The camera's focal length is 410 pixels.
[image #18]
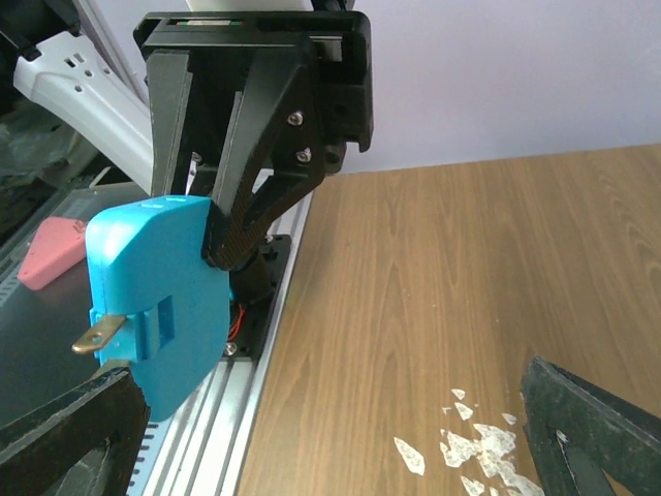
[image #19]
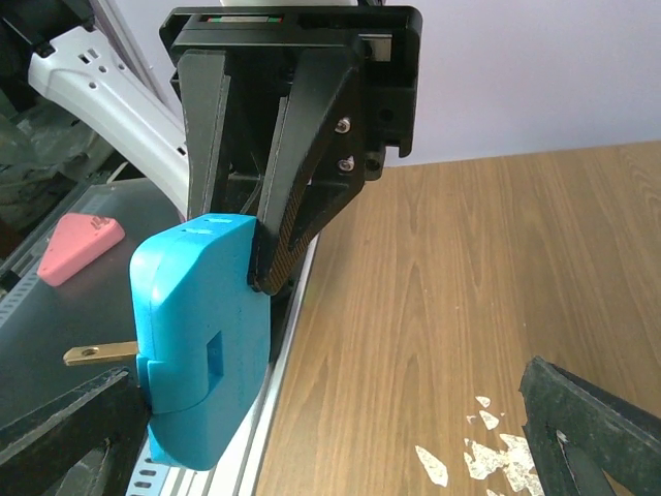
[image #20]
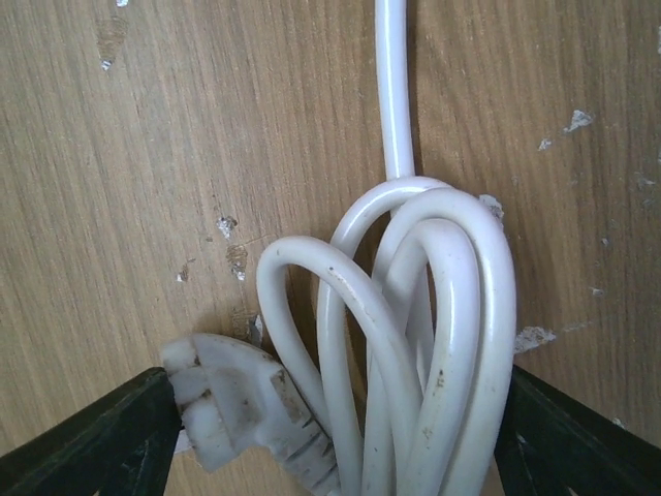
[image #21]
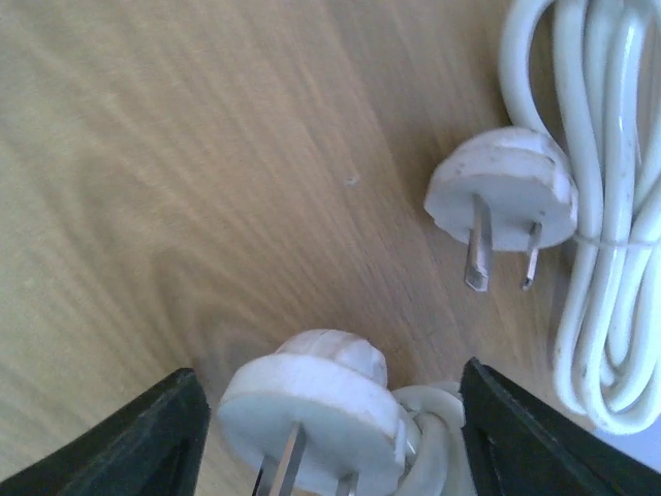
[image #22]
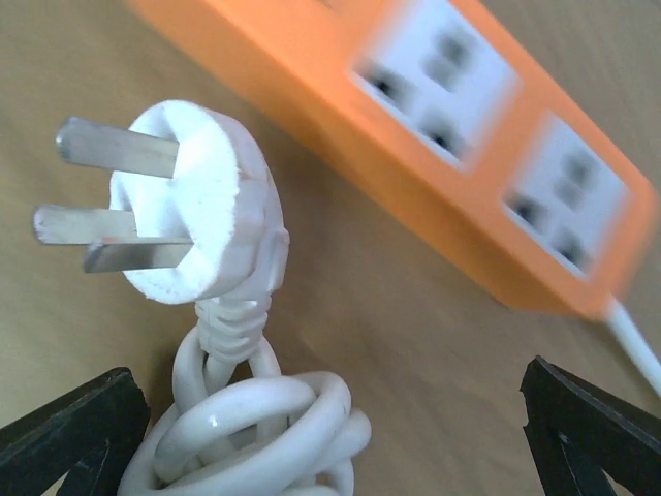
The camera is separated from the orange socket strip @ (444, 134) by 3.8 inches.
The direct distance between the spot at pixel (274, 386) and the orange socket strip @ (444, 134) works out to 2.7 inches.
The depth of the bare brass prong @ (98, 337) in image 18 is 3.9 inches.
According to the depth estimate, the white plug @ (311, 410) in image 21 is 2.8 inches from the camera.
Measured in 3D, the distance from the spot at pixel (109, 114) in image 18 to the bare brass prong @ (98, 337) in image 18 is 12.9 inches.
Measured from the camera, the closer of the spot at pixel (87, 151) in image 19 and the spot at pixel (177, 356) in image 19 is the spot at pixel (177, 356) in image 19.
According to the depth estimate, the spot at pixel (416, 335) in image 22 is 5.1 inches from the camera.
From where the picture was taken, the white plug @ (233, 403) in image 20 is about 3.9 inches away.
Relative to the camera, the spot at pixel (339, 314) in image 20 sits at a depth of 3.9 inches.
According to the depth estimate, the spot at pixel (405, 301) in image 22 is 5.0 inches from the camera.
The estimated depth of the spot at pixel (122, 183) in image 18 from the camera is 32.1 inches.
